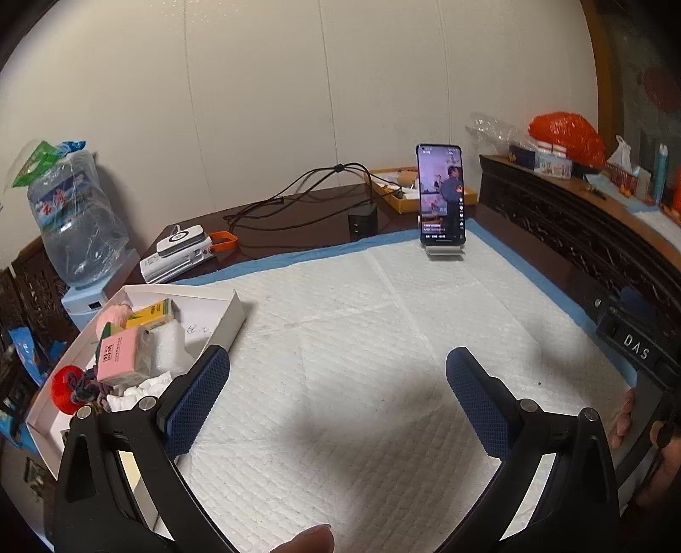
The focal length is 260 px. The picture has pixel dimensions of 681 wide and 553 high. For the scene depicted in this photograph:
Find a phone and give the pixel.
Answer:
[440, 196]

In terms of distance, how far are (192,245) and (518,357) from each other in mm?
510

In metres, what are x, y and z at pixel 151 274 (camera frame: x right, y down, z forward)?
(-0.324, -0.006, 0.375)

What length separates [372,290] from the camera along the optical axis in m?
0.333

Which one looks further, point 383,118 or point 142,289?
point 383,118

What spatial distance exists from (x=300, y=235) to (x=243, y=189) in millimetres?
356

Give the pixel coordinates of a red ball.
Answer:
[62,387]

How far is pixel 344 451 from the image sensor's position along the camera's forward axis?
0.171 m

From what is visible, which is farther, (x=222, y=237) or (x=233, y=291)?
(x=222, y=237)

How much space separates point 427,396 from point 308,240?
34.0cm

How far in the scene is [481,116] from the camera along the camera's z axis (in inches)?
24.70

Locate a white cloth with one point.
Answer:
[141,394]

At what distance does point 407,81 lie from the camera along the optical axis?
0.607m

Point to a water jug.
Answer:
(72, 221)

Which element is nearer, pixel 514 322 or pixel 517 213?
pixel 514 322

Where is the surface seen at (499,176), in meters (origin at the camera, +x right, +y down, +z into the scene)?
(0.550, -0.345, 0.720)

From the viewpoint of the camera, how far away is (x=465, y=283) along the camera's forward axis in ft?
1.051

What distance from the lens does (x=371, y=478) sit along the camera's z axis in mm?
149

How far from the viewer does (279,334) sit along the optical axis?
284 mm

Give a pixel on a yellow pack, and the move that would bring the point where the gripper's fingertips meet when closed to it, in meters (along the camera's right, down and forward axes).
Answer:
(153, 313), offset (-0.243, 0.012, 0.153)

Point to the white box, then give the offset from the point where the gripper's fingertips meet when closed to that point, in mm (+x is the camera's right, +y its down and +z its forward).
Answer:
(236,311), offset (-116, 4, 157)

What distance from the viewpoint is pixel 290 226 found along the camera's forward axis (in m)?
0.533

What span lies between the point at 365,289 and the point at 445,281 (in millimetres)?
108
